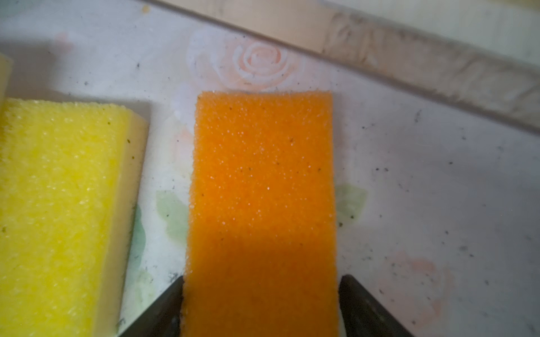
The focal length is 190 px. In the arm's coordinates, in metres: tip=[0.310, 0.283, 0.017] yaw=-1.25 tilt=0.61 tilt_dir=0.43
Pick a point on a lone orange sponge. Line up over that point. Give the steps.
Lone orange sponge: pixel (263, 175)
Spot straight below the gripper: (262, 286)
Offset right in the image ≈ 0.001 m
Offset up in the image ≈ 0.050 m
Image right, in the arm's axes = (cos(yaw), sin(yaw)) = (cos(-1.25), sin(-1.25)) = (0.315, -0.949)
Image up, in the arm's axes = (-sin(yaw), cos(yaw)) = (0.949, 0.315)
Move = offset right × image right + offset up × image up = 0.001 × (0.315, -0.949) + 0.050 × (0.949, 0.315) = (0.048, 0.015) m
Target = tip + move = (0.310, 0.283) + (0.048, 0.015) = (0.358, 0.298) m
Length of the move = √(0.048² + 0.015²) = 0.050 m
Already lined up (within 0.02 m)? 0.050 ≥ 0.02, so no
